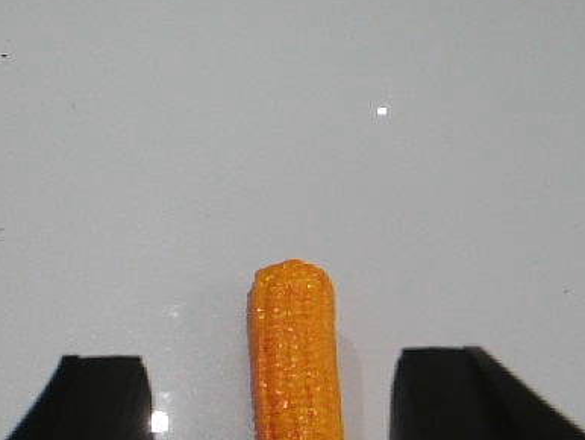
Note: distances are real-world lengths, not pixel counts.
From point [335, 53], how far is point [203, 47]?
0.114 m

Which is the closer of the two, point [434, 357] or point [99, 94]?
point [434, 357]

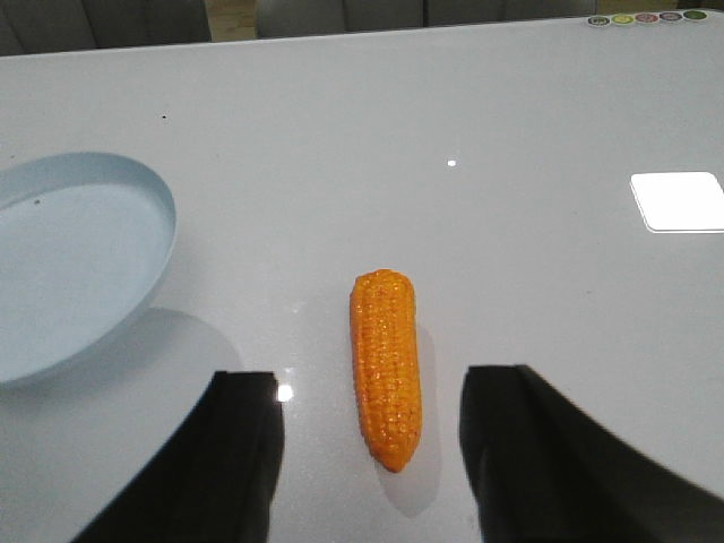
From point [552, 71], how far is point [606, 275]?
0.317 m

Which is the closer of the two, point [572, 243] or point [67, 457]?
point [67, 457]

